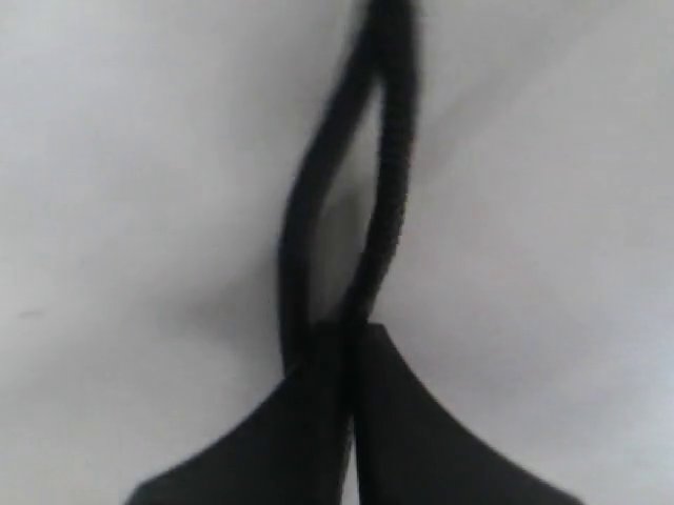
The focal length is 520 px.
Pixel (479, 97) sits 0.105 meters from the camera.
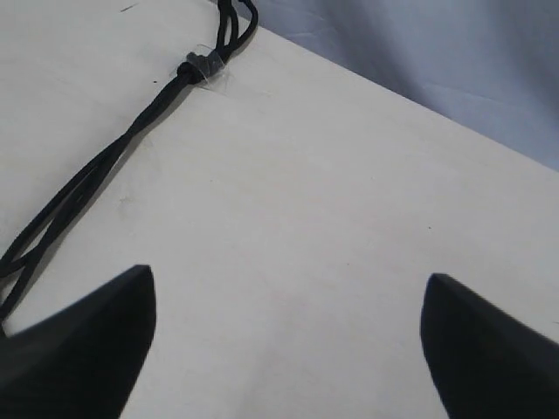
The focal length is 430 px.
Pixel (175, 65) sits 0.451 meters from the camera.
